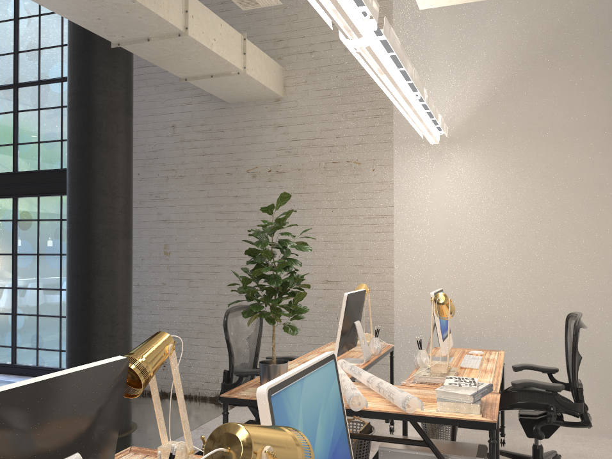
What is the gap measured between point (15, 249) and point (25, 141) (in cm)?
135

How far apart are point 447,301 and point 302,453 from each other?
2.52 metres

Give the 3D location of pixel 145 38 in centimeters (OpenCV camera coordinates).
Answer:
(-113, -134, 404)

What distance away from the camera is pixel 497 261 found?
4.82 meters

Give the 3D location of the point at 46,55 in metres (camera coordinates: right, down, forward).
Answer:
(-3.19, -2.14, 7.08)

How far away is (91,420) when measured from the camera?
55.6 inches

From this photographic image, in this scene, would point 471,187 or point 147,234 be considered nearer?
point 471,187

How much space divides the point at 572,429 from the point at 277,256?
9.74 feet

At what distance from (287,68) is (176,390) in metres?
4.27

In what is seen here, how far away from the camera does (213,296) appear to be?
5771mm

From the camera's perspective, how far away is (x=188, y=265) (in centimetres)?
589

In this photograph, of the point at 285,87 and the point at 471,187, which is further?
the point at 285,87

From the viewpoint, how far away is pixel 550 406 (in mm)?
3392

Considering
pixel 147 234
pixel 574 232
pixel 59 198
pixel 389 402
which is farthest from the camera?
pixel 59 198

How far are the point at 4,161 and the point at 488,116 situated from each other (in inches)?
232

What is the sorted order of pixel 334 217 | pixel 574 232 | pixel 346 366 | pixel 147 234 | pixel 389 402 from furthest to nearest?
pixel 147 234 → pixel 334 217 → pixel 574 232 → pixel 346 366 → pixel 389 402

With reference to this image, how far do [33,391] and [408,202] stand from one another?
4.19 m

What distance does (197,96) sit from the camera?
5.92 meters

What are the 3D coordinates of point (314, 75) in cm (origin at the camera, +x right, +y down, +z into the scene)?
(8, -147, 548)

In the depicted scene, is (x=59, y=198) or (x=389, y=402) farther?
(x=59, y=198)

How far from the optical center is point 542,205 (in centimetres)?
471

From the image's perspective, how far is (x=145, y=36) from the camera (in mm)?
4014

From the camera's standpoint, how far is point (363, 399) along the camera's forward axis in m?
2.70
